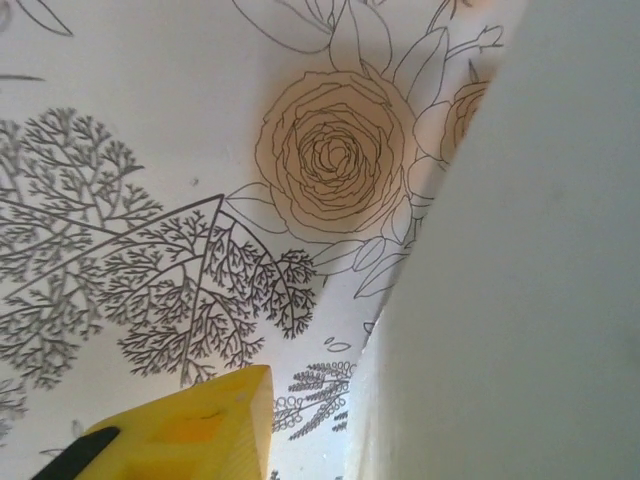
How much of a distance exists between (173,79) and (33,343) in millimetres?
65

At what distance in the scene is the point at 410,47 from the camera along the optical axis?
0.093 m

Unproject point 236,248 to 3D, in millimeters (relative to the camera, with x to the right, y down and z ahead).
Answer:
(-20, 2, 92)

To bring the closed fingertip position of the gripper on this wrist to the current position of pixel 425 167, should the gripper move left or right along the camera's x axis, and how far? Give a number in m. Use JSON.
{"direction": "right", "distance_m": 0.024}

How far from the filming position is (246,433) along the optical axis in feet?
0.223

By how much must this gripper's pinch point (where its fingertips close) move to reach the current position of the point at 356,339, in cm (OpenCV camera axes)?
(0.7, -0.8, 1.1)

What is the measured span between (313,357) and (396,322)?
24mm

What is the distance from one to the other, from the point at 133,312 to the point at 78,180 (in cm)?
3.1

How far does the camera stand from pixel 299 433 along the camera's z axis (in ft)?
0.349

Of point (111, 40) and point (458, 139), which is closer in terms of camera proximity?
point (111, 40)

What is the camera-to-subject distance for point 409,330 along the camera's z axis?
0.324 ft

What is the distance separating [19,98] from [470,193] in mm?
101

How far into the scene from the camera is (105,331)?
88mm

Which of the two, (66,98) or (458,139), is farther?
(458,139)

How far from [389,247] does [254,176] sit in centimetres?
3.9

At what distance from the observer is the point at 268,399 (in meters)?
0.088

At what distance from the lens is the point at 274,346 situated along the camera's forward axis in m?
0.099

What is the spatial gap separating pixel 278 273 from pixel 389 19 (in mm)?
65

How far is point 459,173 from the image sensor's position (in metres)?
0.101

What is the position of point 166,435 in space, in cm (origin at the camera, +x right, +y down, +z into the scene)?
(-2.8, 3.4, 6.8)

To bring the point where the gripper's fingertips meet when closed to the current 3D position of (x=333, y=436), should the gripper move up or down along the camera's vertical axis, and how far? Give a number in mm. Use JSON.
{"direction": "down", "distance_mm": 21}

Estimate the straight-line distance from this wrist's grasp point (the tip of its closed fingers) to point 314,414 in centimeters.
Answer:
1.9

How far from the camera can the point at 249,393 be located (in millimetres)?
75

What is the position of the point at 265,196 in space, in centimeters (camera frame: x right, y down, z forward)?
(-1.4, -1.0, 9.1)
